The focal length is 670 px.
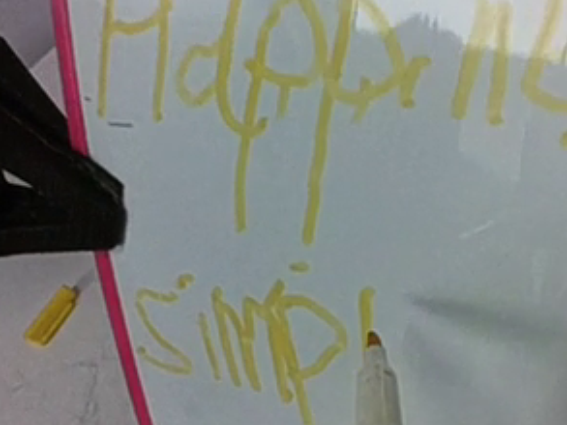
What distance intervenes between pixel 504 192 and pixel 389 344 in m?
0.051

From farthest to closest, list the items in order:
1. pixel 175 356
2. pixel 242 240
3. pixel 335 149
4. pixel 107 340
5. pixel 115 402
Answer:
1. pixel 107 340
2. pixel 115 402
3. pixel 175 356
4. pixel 242 240
5. pixel 335 149

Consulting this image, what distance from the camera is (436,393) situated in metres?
0.161

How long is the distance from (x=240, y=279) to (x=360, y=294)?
35mm

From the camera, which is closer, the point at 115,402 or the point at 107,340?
the point at 115,402

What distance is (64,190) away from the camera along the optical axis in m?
0.187

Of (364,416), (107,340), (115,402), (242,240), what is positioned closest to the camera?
(364,416)

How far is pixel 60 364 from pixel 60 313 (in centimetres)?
3.6

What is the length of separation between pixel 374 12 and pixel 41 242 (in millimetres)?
121

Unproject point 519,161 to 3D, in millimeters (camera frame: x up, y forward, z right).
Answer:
(11, 131, 49)

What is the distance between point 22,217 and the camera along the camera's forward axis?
7.64 inches

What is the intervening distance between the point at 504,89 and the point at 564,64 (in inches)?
0.53

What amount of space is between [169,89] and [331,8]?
0.051 meters

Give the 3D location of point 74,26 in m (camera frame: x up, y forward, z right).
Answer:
(0.052, 0.177, -0.059)

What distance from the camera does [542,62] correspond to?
0.399ft

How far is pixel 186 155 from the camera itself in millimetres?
173

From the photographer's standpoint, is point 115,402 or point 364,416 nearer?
point 364,416

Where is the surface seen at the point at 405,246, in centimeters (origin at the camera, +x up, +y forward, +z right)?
(-0.8, 15.2, 2.8)

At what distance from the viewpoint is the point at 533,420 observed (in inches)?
5.90

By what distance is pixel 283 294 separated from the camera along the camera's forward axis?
0.174 m

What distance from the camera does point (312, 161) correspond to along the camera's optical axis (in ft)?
0.511

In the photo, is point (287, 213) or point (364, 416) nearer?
point (364, 416)

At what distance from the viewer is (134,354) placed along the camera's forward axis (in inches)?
8.41
